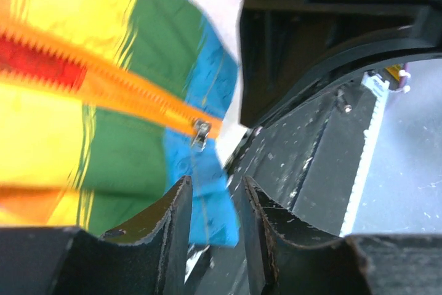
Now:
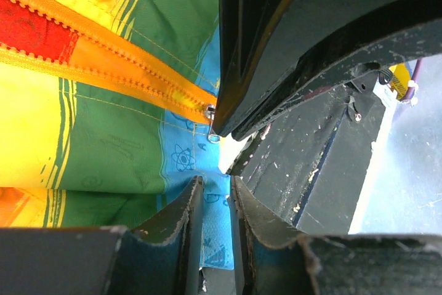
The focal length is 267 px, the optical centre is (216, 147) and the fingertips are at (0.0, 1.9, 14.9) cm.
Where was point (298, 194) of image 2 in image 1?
[294, 181]
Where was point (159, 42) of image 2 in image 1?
[154, 69]
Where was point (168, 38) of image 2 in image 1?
[162, 65]
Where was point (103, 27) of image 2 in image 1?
[107, 60]
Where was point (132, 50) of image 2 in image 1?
[132, 77]
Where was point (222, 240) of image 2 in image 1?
[224, 219]
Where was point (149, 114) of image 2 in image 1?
[153, 129]
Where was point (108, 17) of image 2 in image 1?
[111, 52]
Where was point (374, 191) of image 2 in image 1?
[370, 174]
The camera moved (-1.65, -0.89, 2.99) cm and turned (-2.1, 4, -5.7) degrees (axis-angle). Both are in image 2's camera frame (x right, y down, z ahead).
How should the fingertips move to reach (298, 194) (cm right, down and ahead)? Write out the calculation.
In image 1: (294, 181)
Lens distortion: small
With the camera's turn undone = (294, 181) rotated by (2.1, -4, 5.7) degrees = (271, 177)
Disparity in x = 271 − 298 = -27 px
Pixels from centre = 271 − 216 = 55 px
Depth = (focal length × move right − pixels from centre × move ahead) / disparity = (267 × (-1.65) − 55 × 2.99) / (-27) = (-440.55 − 164.45) / (-27) = -605 / (-27) = 22.4 cm
Right of the camera = (x − centre x) × depth / focal length = (298 − 216) × 22.4 / 267 = 6.9 cm
Down from the camera = (y − centre y) × depth / focal length = (194 − 147) × 22.4 / 267 = 3.9 cm
Offset = (right, down, depth) − fingertips = (6.9, 3.9, 22.4) − (0.0, 1.9, 14.9) = (6.9, 2.0, 7.5) cm
Between the fingers? no
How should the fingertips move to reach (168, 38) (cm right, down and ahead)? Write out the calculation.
In image 1: (162, 65)
Lens distortion: small
With the camera's turn undone = (162, 65) rotated by (2.1, -4, 5.7) degrees = (151, 47)
Disparity in x = 151 − 168 = -17 px
Pixels from centre = 151 − 216 = -65 px
Depth = (focal length × move right − pixels from centre × move ahead) / disparity = (267 × (-1.65) − (-65) × 2.99) / (-17) = (-440.55 − (-194.35)) / (-17) = -246.2 / (-17) = 14.5 cm
Right of the camera = (x − centre x) × depth / focal length = (168 − 216) × 14.5 / 267 = -2.6 cm
Down from the camera = (y − centre y) × depth / focal length = (38 − 147) × 14.5 / 267 = -5.9 cm
Offset = (right, down, depth) − fingertips = (-2.6, -5.9, 14.5) − (0.0, 1.9, 14.9) = (-2.6, -7.8, -0.4) cm
Between the fingers? no
